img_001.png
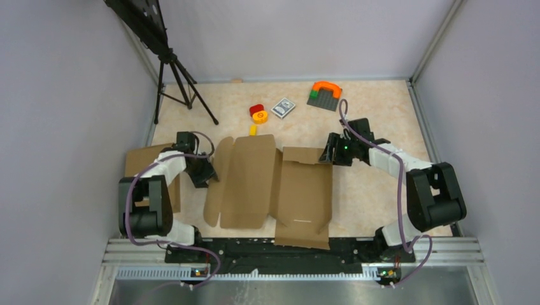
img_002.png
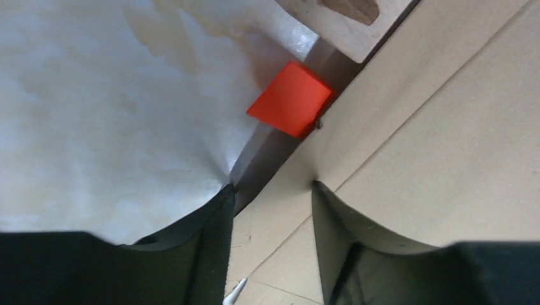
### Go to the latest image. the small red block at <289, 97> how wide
28 millimetres

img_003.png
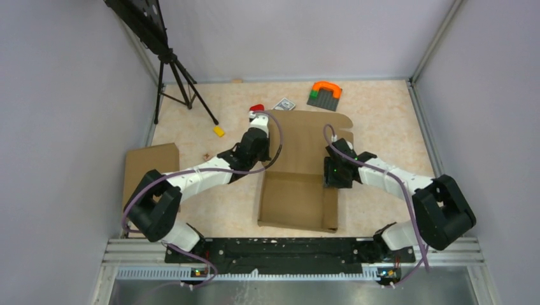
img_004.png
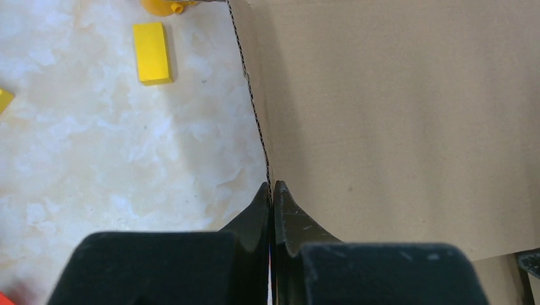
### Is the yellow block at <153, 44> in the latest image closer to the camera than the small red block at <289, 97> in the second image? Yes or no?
No

